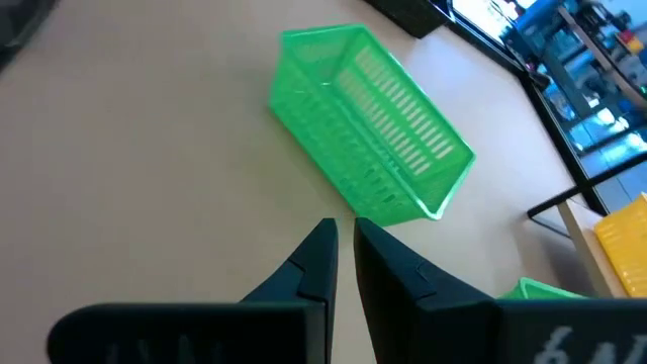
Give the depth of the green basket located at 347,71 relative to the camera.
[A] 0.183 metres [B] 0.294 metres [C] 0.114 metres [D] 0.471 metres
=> B
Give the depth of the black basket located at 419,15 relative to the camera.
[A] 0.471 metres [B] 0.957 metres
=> A
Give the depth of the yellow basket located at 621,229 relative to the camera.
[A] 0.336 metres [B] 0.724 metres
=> A
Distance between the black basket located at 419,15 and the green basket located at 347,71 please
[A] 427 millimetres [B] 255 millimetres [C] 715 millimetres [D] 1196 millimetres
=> B
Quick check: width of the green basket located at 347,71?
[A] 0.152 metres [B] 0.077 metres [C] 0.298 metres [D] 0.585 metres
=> A
